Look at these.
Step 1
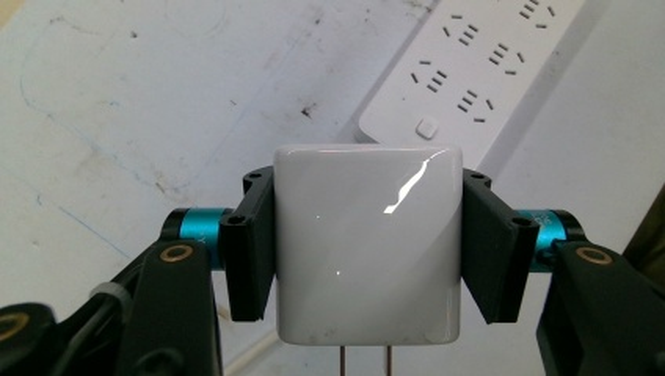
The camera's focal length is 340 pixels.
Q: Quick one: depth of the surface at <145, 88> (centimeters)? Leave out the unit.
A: 27.1
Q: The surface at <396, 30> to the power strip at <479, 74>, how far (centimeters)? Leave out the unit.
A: 7.8
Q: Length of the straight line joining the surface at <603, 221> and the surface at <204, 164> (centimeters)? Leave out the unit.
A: 30.8
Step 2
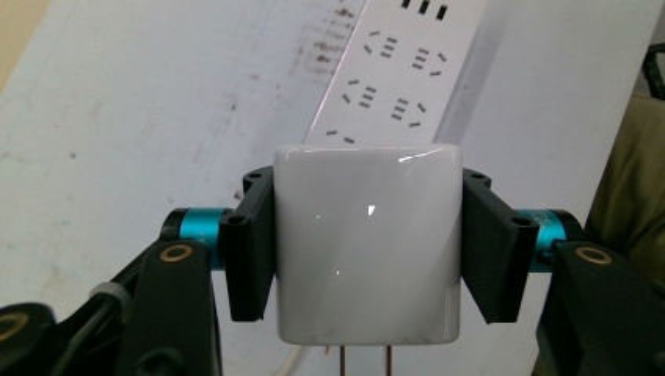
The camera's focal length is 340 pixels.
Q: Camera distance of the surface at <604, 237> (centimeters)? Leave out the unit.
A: 41.3
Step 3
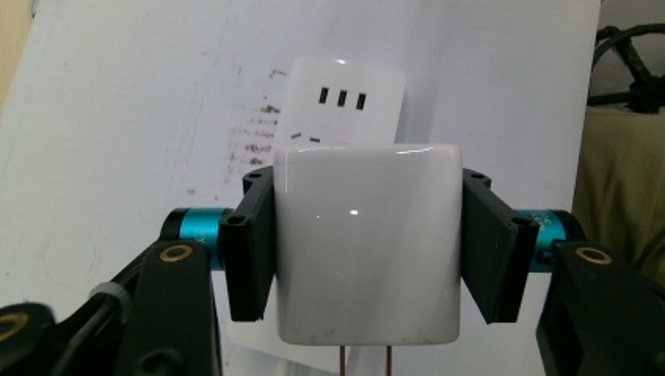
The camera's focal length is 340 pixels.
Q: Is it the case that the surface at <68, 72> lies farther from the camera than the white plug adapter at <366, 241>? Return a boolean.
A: True
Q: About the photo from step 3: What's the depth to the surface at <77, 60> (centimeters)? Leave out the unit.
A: 32.1
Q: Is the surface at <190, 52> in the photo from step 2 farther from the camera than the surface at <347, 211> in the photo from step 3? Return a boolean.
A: True
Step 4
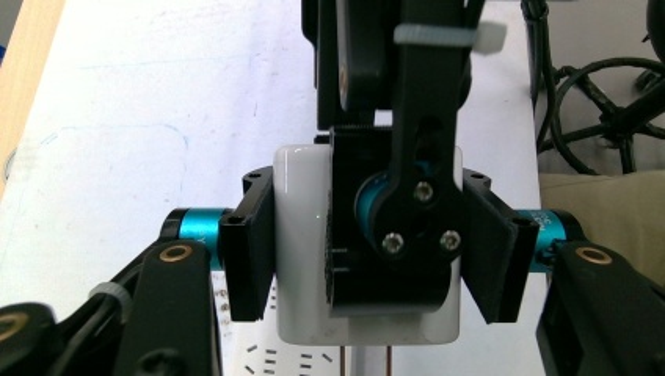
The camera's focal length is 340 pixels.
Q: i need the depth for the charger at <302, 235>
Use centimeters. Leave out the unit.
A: 8.4
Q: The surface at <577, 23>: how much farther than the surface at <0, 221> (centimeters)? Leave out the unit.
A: 69.3
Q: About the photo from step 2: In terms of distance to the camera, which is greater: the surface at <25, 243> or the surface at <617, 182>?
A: surface at <617, 182>
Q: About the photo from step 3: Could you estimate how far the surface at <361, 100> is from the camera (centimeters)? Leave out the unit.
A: 24.6
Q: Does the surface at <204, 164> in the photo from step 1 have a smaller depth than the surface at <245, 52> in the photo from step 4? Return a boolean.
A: True
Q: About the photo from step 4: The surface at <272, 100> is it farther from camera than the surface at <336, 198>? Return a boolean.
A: True
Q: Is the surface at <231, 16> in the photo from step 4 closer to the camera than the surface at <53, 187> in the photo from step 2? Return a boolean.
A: False
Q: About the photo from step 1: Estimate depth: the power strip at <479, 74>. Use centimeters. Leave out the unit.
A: 23.9
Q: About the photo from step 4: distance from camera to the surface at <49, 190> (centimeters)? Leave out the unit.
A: 33.8
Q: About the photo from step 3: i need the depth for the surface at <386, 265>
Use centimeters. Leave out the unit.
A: 7.3
